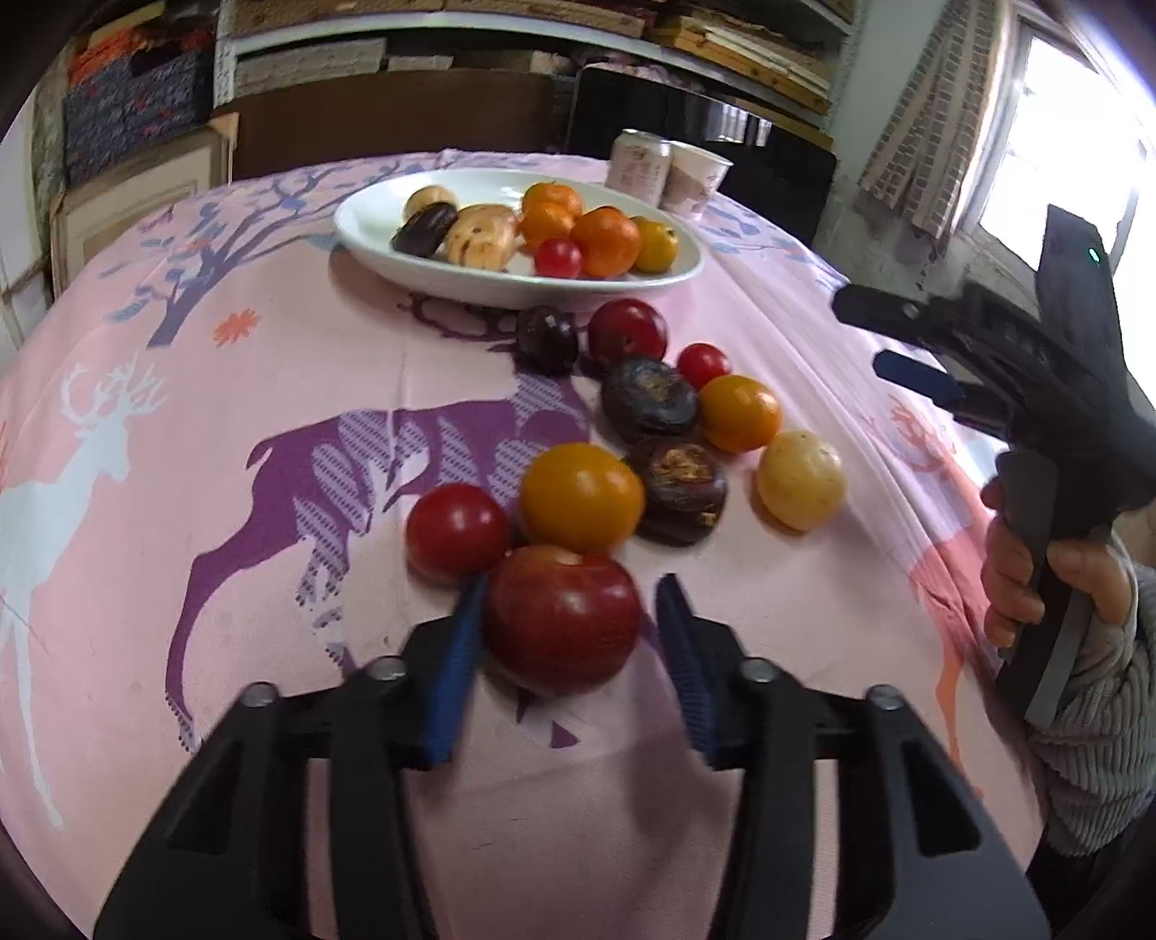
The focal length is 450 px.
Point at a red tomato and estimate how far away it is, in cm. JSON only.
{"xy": [456, 529], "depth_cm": 11.7}
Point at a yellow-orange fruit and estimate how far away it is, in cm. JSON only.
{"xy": [581, 498], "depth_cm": 12.3}
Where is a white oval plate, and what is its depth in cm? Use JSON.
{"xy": [376, 210], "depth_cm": 26.3}
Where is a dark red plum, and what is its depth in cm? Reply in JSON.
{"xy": [563, 614], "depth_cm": 9.5}
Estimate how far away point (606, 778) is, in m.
0.101
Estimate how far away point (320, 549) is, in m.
0.128
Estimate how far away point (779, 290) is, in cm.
33.4
